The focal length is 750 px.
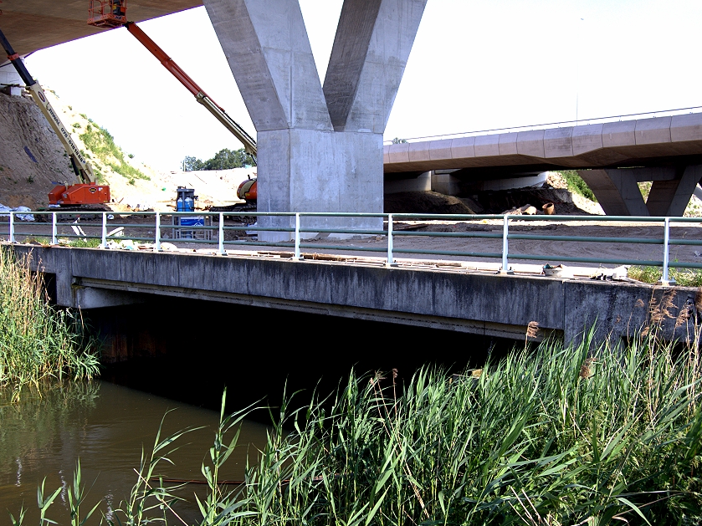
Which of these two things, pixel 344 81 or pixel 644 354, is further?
pixel 344 81

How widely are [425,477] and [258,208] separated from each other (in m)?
12.9

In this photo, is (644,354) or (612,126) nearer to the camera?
(644,354)

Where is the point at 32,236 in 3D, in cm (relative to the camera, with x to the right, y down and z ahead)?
(-763, -64, 1797)

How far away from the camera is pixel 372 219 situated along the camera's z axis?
19253 millimetres

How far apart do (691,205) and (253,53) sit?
57.1m

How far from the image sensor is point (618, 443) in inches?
208

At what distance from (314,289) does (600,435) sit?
19.8 feet

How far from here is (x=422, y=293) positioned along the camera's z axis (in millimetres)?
9741

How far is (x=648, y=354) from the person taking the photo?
6685mm

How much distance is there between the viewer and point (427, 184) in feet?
149

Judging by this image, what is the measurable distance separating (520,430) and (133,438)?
7.61 metres

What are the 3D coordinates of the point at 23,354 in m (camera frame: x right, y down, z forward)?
(-5.91, 1.65, 13.55)

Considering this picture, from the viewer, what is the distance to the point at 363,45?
58.9ft

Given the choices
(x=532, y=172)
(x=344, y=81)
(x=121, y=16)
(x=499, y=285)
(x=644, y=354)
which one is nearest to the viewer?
(x=644, y=354)

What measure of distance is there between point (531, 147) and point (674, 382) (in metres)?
28.2

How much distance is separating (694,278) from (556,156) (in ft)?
81.8

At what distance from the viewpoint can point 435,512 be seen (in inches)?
210

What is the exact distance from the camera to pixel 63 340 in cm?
1441

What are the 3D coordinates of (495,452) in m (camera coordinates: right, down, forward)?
(1.02, 1.34, 5.32)

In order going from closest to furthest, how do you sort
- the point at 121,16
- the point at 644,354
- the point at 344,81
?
1. the point at 644,354
2. the point at 344,81
3. the point at 121,16

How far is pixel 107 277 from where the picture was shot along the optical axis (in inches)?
588
